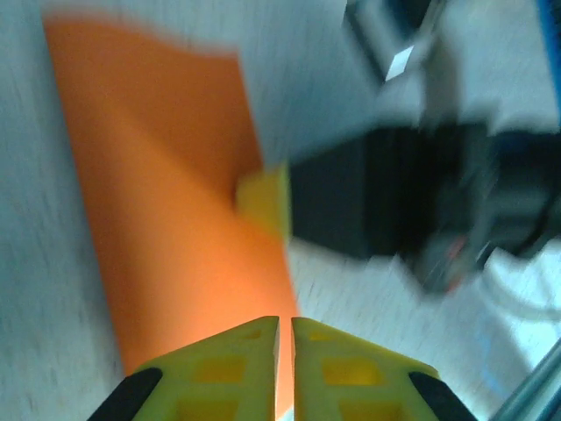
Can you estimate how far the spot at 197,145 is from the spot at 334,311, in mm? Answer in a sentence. As the crow flies, the spot at 334,311 to the spot at 197,145 is 126 mm.
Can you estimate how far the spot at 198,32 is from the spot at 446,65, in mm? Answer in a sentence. As the crow flies, the spot at 446,65 to the spot at 198,32 is 124 mm.
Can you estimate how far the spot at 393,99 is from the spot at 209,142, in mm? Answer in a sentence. As the crow flies, the spot at 209,142 to the spot at 393,99 is 164 mm.
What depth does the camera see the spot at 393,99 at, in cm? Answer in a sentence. The distance from the camera to the spot at 393,99 is 26.7 cm.
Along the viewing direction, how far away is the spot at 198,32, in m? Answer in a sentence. The spot at 198,32 has a depth from the camera of 0.180 m.
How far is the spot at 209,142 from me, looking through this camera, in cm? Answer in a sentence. The spot at 209,142 appears at a camera distance of 17.5 cm.
